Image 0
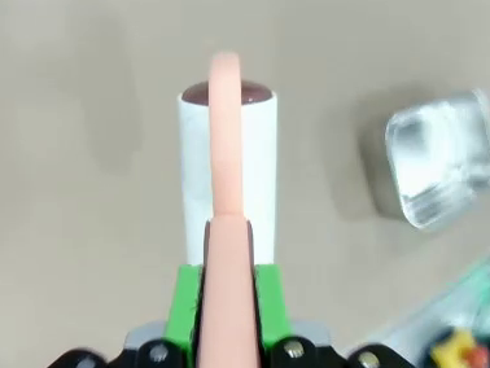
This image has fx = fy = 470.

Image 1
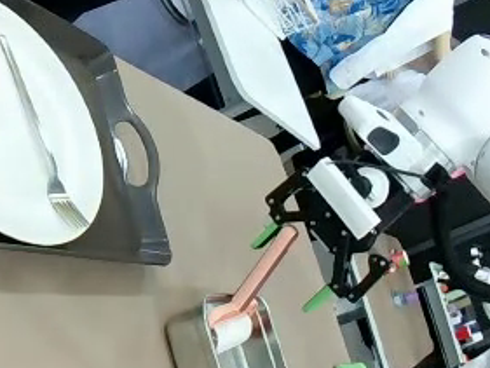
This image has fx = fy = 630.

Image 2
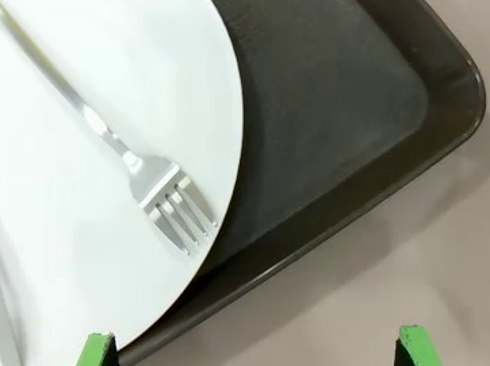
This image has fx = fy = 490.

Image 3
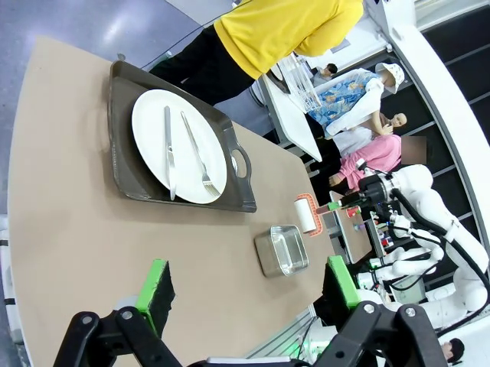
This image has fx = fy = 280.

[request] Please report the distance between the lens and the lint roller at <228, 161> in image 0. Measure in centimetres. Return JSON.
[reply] {"estimate_cm": 16.5}
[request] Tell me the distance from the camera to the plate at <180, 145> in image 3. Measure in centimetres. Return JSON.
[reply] {"estimate_cm": 54.6}
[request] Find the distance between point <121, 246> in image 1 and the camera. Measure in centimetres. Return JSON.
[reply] {"estimate_cm": 63.5}
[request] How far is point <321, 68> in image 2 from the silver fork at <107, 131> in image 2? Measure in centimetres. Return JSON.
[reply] {"estimate_cm": 11.4}
